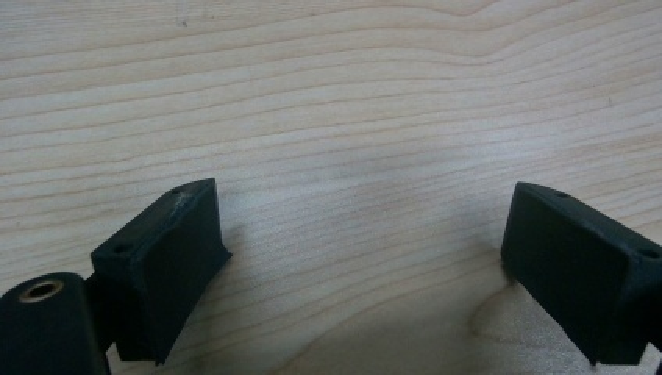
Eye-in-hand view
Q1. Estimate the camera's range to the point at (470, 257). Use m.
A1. 0.100 metres.

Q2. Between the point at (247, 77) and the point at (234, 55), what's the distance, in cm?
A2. 1.3 centimetres.

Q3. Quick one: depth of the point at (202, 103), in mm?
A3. 125 millimetres.

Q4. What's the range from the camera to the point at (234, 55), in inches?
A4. 5.4 inches.

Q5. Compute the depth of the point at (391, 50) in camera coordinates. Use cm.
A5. 13.7 centimetres.

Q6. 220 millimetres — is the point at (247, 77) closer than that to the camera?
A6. Yes.

